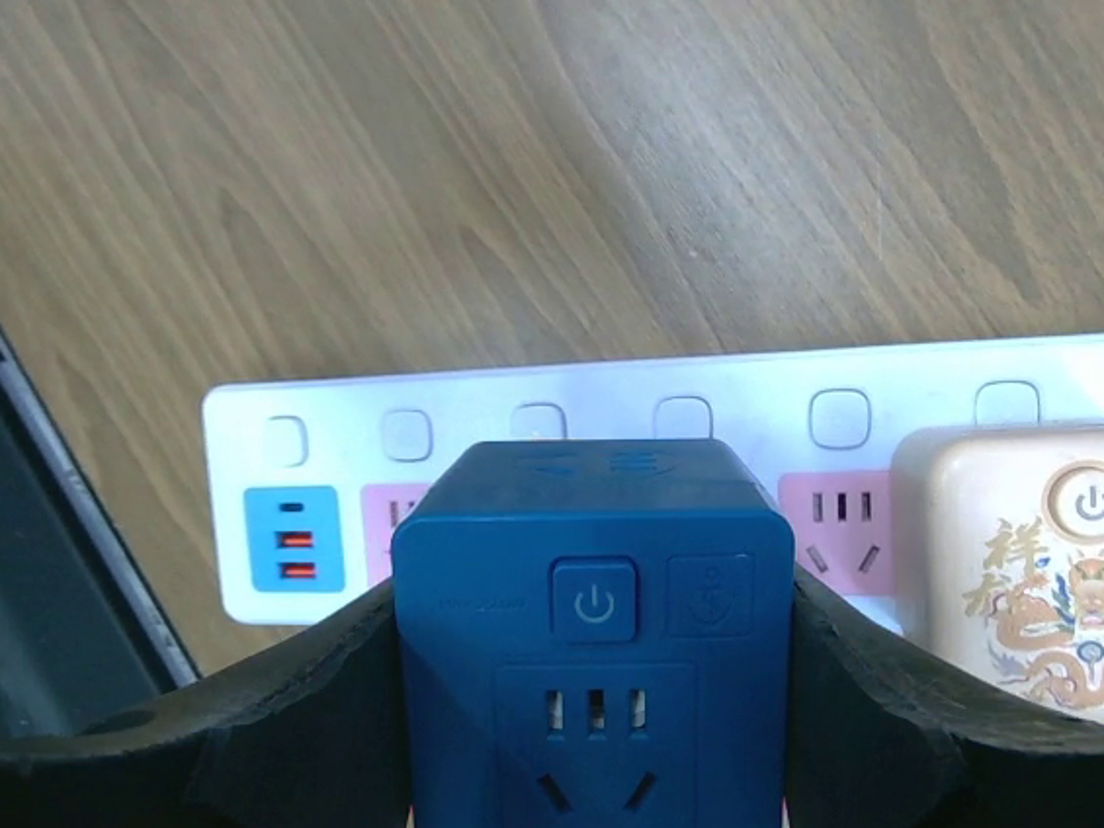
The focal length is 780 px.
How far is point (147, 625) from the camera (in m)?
0.297
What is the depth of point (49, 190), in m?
0.283
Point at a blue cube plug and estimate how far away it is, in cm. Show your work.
Position in the image: (593, 590)
Endpoints: (403, 655), (788, 647)
Size in pixels = √((788 − 403)² + (655 − 647)²) = 385 px
Actual size ≈ 5.7 cm
Distance = focal length × actual size / size in pixels = 780 × 5.7 / 385 = 11.5 cm
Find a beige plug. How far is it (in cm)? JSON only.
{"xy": [1075, 557], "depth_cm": 13.7}
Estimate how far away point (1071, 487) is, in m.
0.137
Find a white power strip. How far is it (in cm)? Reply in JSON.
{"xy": [315, 459], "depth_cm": 23.9}
